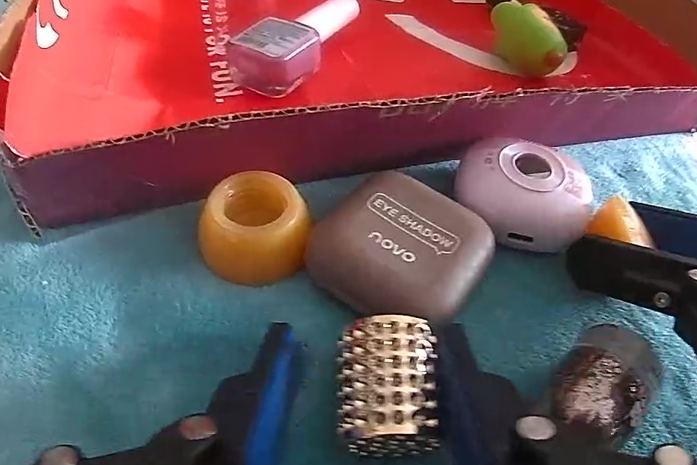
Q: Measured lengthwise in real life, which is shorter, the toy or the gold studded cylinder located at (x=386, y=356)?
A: The gold studded cylinder.
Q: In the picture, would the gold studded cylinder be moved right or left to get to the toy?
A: Right.
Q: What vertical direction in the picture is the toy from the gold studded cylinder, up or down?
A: Up.
